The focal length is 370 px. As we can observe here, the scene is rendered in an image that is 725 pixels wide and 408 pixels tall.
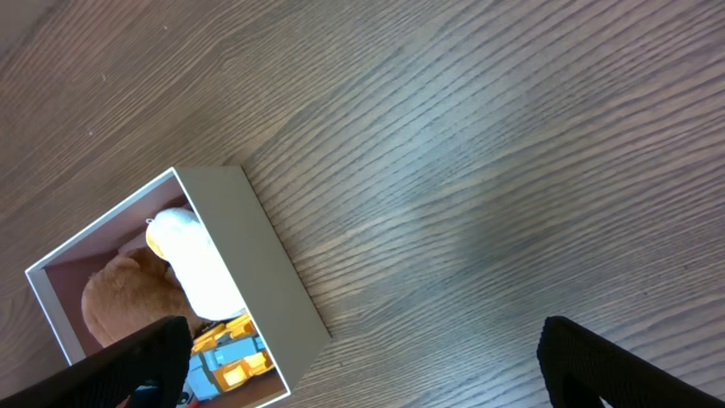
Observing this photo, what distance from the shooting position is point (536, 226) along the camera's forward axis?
29.7 centimetres

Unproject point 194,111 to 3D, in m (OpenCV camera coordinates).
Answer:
(-0.167, -0.092, 0.372)

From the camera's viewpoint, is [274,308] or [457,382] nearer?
[274,308]

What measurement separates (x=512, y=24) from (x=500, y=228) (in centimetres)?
16.3

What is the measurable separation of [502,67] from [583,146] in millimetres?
88

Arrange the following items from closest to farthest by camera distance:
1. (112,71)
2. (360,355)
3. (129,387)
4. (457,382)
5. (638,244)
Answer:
(129,387) → (638,244) → (457,382) → (360,355) → (112,71)

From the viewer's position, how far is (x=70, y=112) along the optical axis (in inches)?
16.35

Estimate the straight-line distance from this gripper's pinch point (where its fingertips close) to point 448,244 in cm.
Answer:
23.5

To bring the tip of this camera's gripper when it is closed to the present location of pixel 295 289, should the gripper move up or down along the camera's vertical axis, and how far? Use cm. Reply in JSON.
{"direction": "down", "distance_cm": 4.6}

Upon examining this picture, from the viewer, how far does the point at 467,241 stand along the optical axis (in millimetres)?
312

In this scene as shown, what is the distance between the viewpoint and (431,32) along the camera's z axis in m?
0.30

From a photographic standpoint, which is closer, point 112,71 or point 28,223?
point 112,71

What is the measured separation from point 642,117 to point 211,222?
334 mm

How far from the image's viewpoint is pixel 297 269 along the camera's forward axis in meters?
0.36

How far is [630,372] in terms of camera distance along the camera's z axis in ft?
0.21

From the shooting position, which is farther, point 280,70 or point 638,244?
point 280,70

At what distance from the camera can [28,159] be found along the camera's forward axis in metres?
0.44

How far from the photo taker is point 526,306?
0.30 meters

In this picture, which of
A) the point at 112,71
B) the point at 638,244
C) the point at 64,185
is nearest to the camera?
the point at 638,244

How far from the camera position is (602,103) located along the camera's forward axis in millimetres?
276

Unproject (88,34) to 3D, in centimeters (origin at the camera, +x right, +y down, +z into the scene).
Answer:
(-29.6, -18.4, 39.8)

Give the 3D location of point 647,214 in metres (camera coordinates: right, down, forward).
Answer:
(0.218, 0.009, 0.275)

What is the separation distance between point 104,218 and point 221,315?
0.415 ft

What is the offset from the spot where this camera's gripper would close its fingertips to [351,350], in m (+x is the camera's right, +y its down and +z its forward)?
(-0.007, 0.107, 0.256)

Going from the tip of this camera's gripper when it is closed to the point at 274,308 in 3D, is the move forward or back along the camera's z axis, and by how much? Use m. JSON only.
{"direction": "forward", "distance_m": 0.203}

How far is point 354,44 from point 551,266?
250mm

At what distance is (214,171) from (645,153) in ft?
1.12
